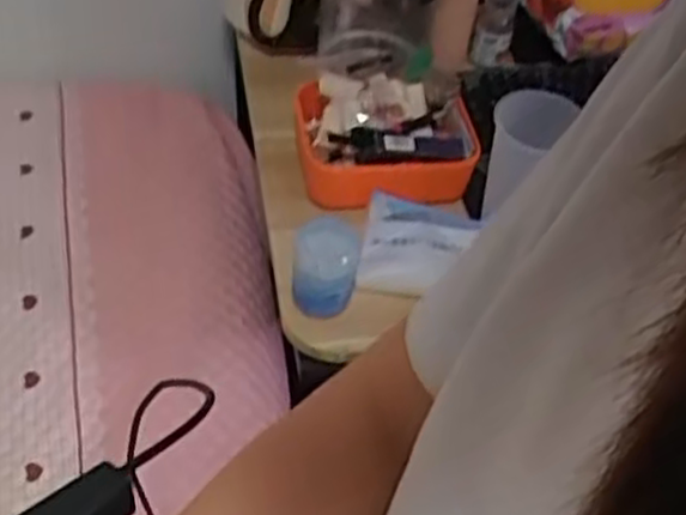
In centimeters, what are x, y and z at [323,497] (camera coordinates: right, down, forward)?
(-0.8, 9.8, 36.6)

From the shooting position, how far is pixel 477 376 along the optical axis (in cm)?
31.0

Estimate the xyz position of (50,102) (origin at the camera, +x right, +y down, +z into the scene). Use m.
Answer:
(-0.387, -0.206, 1.194)

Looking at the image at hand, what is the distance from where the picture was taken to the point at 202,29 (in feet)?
3.787

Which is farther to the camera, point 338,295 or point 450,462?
point 338,295

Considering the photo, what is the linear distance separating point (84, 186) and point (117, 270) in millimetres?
136

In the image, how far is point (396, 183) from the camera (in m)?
0.890

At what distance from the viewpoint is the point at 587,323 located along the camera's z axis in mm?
265

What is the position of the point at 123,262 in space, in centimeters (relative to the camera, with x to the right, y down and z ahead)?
(-25.7, 0.6, 105.4)

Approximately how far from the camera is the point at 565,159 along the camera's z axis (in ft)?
0.990

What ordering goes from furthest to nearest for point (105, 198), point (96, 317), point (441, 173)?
point (105, 198), point (96, 317), point (441, 173)

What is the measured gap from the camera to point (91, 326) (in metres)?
0.989

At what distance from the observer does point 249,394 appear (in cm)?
94.8

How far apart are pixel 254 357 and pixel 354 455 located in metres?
0.642

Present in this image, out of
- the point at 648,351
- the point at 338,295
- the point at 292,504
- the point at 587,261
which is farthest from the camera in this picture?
the point at 338,295

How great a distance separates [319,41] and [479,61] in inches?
7.88

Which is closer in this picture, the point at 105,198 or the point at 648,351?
the point at 648,351

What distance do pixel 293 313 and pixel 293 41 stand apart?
36.9 cm

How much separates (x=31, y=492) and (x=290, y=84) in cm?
49.9

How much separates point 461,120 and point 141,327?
1.363 feet

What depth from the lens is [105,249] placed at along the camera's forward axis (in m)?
1.059

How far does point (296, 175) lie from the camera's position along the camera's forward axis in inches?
37.22
